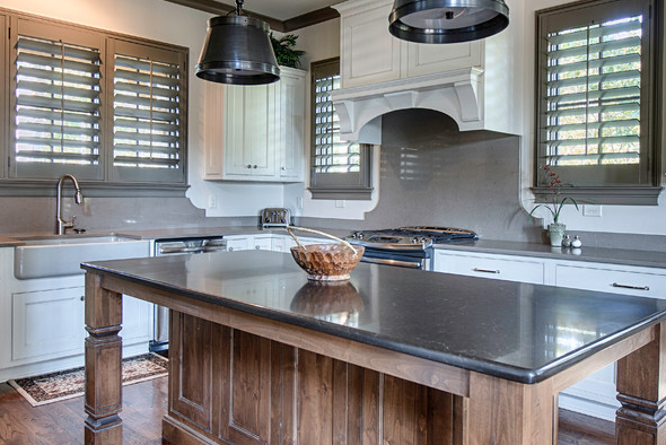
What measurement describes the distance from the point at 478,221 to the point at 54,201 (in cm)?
317

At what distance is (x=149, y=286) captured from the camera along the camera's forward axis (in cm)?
228

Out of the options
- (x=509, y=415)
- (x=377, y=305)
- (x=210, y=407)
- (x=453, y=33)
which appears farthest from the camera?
(x=210, y=407)

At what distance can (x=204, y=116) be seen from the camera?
5.29m

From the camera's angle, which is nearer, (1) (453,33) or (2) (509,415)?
(2) (509,415)

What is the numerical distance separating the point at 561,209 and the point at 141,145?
11.0 feet

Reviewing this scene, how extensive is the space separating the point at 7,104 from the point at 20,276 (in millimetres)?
1284

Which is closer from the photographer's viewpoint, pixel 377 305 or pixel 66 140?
pixel 377 305

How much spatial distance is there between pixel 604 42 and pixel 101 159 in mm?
3780

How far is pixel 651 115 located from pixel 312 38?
3291 mm

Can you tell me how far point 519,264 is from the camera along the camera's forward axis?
10.9 feet

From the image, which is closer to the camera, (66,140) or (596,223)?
(596,223)

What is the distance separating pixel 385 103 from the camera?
4.26m

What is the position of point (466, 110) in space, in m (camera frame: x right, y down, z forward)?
(0.88, -0.74, 3.69)

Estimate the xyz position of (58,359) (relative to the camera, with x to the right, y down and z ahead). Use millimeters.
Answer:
(-1843, 920, 4019)

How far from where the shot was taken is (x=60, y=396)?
141 inches

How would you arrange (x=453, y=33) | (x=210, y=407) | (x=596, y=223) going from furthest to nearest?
1. (x=596, y=223)
2. (x=210, y=407)
3. (x=453, y=33)

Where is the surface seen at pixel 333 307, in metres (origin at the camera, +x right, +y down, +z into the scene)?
(0.00, 0.25, 1.70)

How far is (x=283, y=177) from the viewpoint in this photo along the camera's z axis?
5503mm

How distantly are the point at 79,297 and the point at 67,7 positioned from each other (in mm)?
2206

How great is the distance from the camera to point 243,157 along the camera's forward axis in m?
5.23

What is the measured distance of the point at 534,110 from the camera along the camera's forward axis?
384 cm

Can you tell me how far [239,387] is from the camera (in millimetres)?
2490
